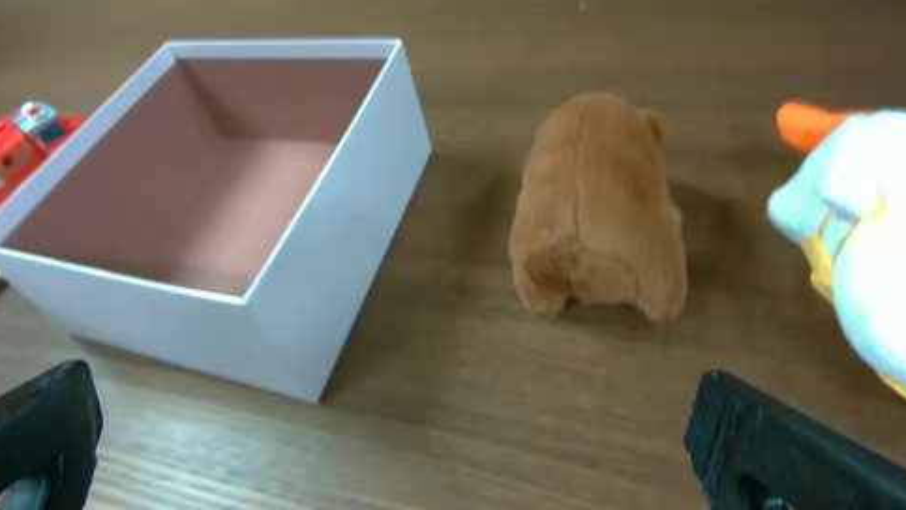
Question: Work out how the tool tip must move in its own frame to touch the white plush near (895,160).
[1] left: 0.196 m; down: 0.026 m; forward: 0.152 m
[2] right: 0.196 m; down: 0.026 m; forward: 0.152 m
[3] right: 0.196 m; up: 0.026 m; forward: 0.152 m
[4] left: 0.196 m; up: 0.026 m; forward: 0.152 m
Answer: 2

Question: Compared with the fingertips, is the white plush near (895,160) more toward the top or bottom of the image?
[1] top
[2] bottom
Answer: 1

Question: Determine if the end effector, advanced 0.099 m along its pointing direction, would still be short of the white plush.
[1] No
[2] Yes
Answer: 2

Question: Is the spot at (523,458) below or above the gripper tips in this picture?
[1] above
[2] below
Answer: 2

